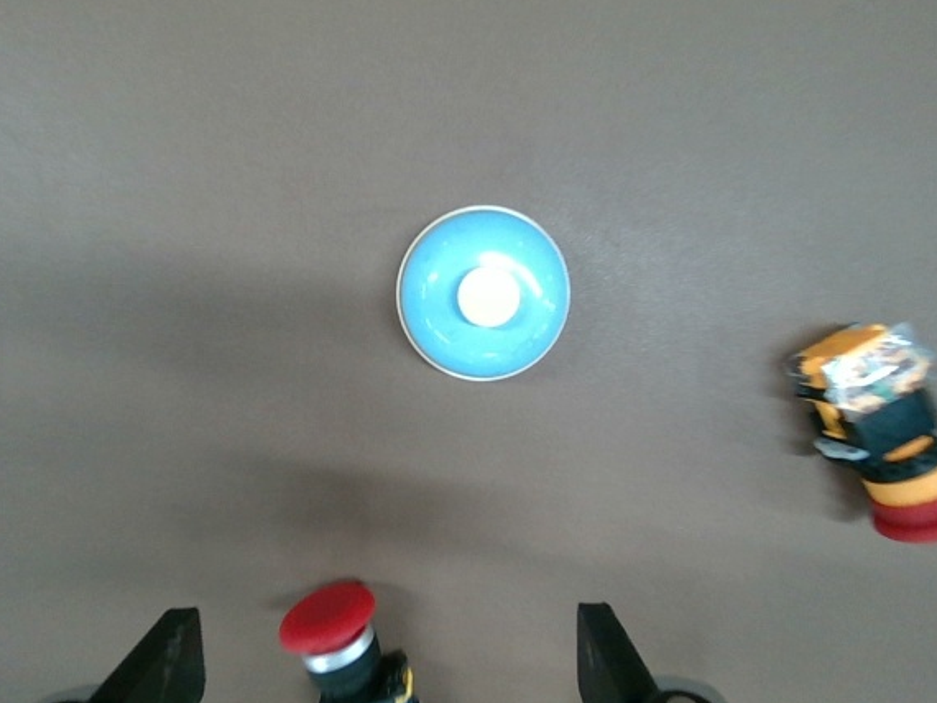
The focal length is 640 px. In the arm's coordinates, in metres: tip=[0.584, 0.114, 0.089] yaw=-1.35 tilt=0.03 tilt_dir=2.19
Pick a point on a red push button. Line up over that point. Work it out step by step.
Red push button: at (347, 664)
Spot straight below the gripper: (409, 503)
Offset right in the image ≈ -0.022 m
Offset up in the image ≈ -0.052 m
Image right, in the arm's axes = (cos(yaw), sin(yaw)) = (cos(-1.35), sin(-1.35)) = (0.219, -0.976)
Image up, in the arm's axes = (-sin(yaw), cos(yaw)) = (0.976, 0.219)
Move = offset right * image right + offset up * image up = -0.022 * (0.219, -0.976) + (-0.052) * (0.976, 0.219) = (-0.056, 0.010) m
Target = tip + move = (0.584, 0.114) + (-0.056, 0.010) = (0.528, 0.124) m
Length of the move = sqrt((-0.056)^2 + 0.010^2) = 0.057 m
Lined up to begin with (within 0.02 m)? 0.057 >= 0.02, so no
